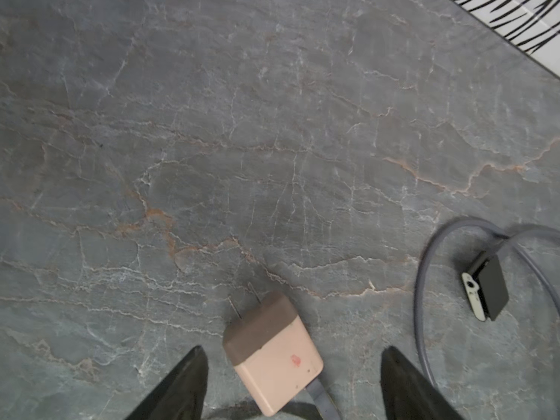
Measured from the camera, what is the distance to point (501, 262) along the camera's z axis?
0.199m

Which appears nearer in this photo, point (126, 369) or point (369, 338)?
point (126, 369)

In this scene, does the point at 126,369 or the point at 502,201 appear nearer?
the point at 126,369

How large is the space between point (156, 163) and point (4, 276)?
0.093 metres

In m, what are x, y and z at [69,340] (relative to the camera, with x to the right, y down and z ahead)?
(-0.113, 0.066, 0.143)

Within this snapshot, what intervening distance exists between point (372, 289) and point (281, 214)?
0.082 m

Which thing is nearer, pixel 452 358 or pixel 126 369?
pixel 126 369

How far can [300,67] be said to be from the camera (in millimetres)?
193

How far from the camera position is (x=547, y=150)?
0.227 m

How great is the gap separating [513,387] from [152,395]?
257mm

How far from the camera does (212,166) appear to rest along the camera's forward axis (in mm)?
170

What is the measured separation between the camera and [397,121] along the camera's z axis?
201mm

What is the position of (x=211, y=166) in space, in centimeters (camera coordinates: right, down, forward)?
(-4.5, -2.7, 17.0)

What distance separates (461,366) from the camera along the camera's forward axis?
17.9cm

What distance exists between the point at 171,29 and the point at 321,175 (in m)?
0.141

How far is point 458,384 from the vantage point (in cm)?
17.6

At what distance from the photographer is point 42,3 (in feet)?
0.552
